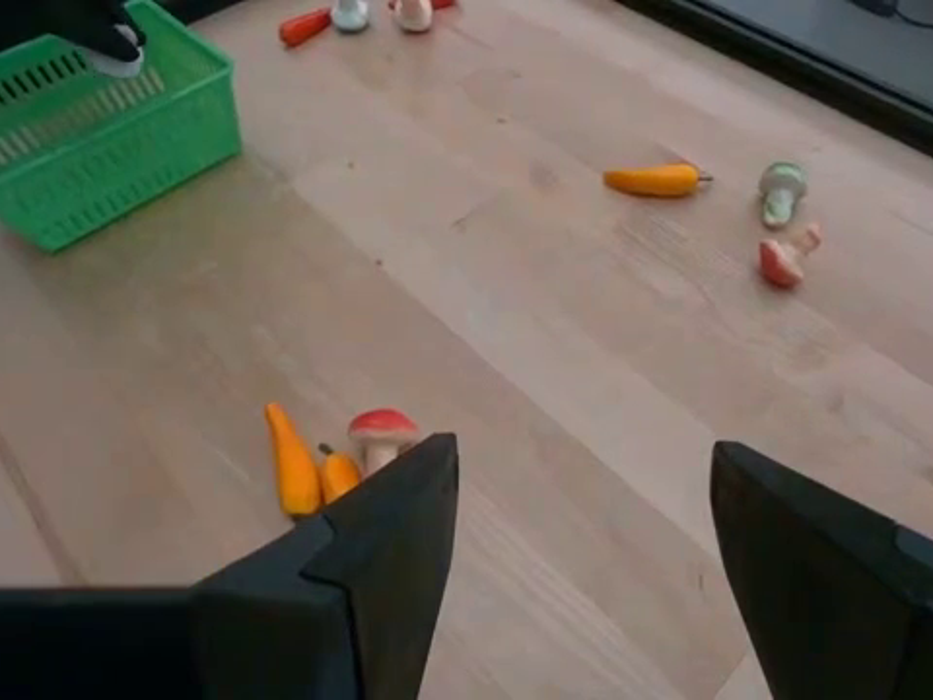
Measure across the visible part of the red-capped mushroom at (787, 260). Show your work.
Real size ≈ 2.7 cm
Endpoints: (760, 269), (812, 252)
Size in pixels = sqrt((812 - 760)^2 + (269 - 252)^2) = 55 px
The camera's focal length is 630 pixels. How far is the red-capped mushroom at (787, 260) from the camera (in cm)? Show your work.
Depth = focal length * real size / size in pixels = 630 * 2.7 / 55 = 30.9 cm
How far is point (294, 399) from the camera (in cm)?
29.8
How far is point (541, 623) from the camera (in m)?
0.243
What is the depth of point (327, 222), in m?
0.363
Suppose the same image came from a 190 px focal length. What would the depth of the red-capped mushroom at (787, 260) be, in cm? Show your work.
Depth = focal length * real size / size in pixels = 190 * 2.7 / 55 = 9.3 cm
